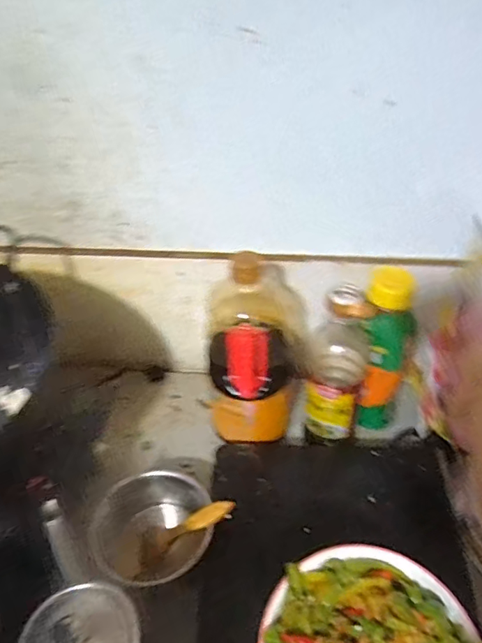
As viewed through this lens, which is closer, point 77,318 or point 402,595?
point 402,595

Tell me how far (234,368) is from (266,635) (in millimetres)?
277

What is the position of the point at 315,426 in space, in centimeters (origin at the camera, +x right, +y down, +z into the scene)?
(9.7, 13.7, 68.0)

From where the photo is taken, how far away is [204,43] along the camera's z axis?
21.93 inches

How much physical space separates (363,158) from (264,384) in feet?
0.971

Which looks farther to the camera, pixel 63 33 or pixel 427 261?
pixel 427 261

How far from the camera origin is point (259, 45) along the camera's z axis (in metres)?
0.550

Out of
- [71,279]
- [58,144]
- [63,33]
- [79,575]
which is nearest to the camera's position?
[79,575]

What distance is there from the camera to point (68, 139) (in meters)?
0.642

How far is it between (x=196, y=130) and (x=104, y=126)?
4.35 inches

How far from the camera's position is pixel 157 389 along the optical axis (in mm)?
807

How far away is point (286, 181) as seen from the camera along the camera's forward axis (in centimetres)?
64.6

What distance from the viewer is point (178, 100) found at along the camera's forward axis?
601 mm

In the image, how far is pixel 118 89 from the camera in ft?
1.969

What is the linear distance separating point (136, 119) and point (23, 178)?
0.172m

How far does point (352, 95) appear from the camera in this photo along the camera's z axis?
57.0 centimetres

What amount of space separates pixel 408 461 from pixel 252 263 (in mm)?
320

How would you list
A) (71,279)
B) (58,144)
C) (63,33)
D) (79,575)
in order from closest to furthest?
(79,575) → (63,33) → (58,144) → (71,279)

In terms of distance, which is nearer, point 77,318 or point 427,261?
point 427,261

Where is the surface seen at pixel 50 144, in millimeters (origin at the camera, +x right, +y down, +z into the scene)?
(-233, -216, 645)

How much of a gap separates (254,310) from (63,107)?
32.7 cm

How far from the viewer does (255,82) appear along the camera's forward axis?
0.574 meters

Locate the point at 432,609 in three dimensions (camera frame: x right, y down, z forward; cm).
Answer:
(18.0, 27.0, 48.6)
